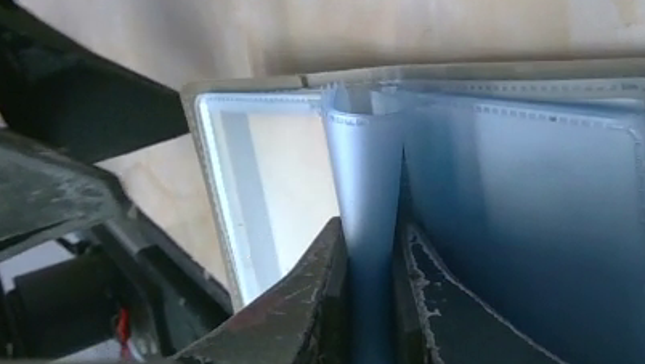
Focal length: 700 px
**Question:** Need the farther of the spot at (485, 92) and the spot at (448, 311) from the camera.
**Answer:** spot at (485, 92)

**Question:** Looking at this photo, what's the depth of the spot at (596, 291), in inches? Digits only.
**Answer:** 4.1

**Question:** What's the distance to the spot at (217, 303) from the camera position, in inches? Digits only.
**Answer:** 14.8

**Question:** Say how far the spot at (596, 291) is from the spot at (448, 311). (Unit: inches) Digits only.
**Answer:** 1.1

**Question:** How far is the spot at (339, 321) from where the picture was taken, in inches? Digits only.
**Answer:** 4.2

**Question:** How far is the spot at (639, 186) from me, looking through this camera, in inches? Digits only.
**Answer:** 3.7

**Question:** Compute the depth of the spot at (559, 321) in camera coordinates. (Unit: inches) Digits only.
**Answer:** 4.4

